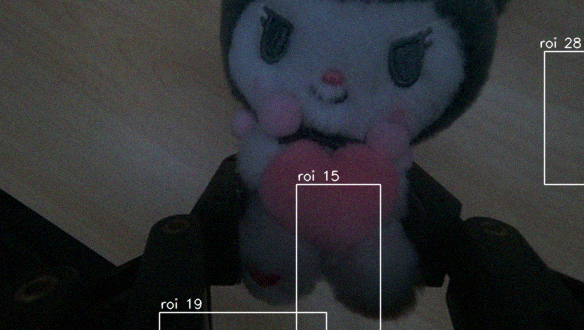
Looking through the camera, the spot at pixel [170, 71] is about 8.0 in away.
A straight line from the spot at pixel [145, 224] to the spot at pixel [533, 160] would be 10.4 in long.
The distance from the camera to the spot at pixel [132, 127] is 8.2 in.
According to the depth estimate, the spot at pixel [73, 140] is 8.3 in from the camera.
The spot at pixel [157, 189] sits 8.2 in from the camera.
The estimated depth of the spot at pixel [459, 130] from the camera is 7.6 in.
